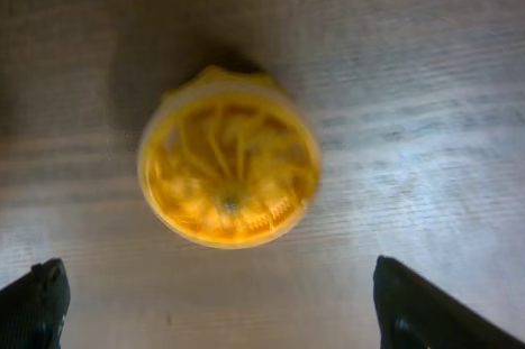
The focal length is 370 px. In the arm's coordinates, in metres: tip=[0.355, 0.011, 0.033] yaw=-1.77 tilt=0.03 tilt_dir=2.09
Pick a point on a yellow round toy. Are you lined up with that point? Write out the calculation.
Yellow round toy: at (228, 156)
Going straight down, the gripper lands at: (212, 241)
Error right in the image: about 0.004 m
Error up in the image: about 0.028 m
Image right, in the arm's axes = (cos(yaw), sin(yaw)) = (cos(-1.77), sin(-1.77)) = (-0.198, -0.980)
Image up, in the arm's axes = (-sin(yaw), cos(yaw)) = (0.980, -0.198)
Move = error right * image right + error up * image up = 0.004 * (-0.198, -0.980) + 0.028 * (0.980, -0.198) = (0.027, -0.009) m
New position = tip + move = (0.355, 0.011) + (0.027, -0.009) = (0.382, 0.002) m
Length of the move = sqrt(0.027^2 + (-0.009)^2) = 0.028 m
Lined up (within 0.02 m)? 0.028 >= 0.02, so no
